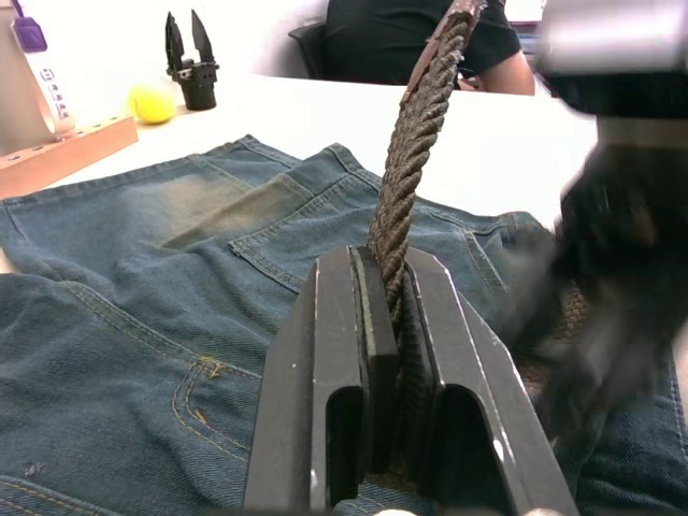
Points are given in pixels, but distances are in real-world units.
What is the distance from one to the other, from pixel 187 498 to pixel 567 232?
0.187 metres

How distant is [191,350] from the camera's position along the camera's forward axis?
239mm

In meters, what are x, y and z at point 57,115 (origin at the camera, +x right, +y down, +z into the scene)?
(-0.346, -0.172, 0.494)

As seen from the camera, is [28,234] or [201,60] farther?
[201,60]

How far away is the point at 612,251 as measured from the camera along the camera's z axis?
0.453 ft

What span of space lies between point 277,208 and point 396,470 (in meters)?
0.331

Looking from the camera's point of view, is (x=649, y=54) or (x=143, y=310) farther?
(x=143, y=310)

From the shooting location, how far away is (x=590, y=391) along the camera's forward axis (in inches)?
4.64

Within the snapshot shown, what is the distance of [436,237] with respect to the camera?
336 millimetres

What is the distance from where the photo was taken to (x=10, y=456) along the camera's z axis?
193 mm

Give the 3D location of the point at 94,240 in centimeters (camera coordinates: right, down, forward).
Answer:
(-21.1, -1.5, 34.7)

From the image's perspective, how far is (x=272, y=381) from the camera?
5.9 centimetres

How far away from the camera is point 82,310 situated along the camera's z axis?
0.258m

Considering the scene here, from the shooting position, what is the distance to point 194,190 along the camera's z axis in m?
0.434

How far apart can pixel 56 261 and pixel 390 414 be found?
332mm

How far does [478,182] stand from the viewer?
0.438 m

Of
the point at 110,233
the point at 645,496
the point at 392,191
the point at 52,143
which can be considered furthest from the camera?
the point at 52,143

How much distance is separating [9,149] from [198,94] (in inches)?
11.52

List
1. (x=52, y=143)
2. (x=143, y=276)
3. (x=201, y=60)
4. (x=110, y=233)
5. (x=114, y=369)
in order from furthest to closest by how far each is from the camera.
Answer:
(x=201, y=60) → (x=52, y=143) → (x=110, y=233) → (x=143, y=276) → (x=114, y=369)

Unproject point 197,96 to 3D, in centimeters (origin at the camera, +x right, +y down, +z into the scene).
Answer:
(-24.9, -27.5, 69.9)

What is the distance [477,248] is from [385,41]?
0.772 metres

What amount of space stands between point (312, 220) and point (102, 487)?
0.782 feet
